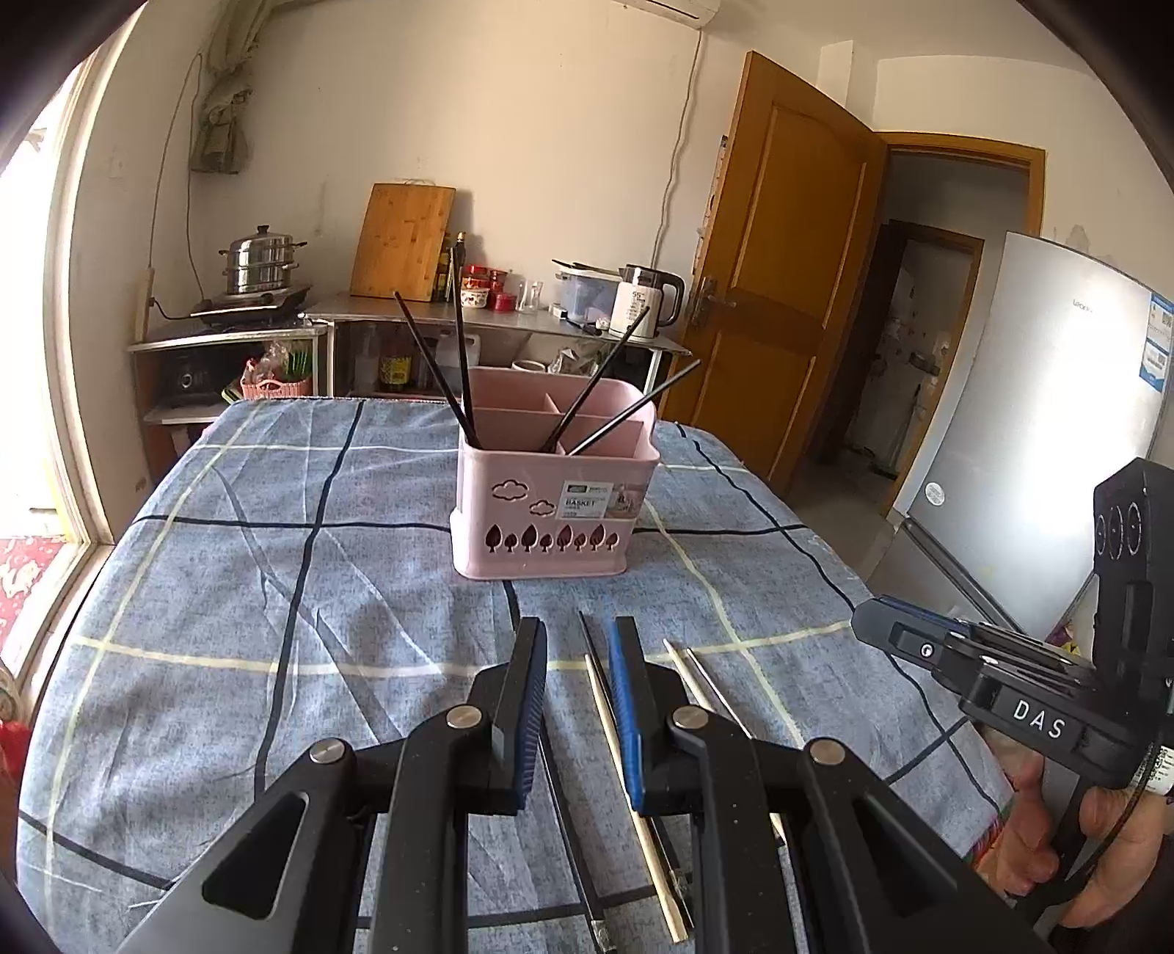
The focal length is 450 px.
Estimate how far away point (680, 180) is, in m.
1.424
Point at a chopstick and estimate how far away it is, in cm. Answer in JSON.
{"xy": [564, 425], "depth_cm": 34.0}
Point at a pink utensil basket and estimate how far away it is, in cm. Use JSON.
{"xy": [532, 514], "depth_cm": 33.2}
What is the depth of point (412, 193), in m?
1.203
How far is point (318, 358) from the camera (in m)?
1.067
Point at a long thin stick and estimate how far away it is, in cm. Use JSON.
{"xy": [642, 826], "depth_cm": 19.9}
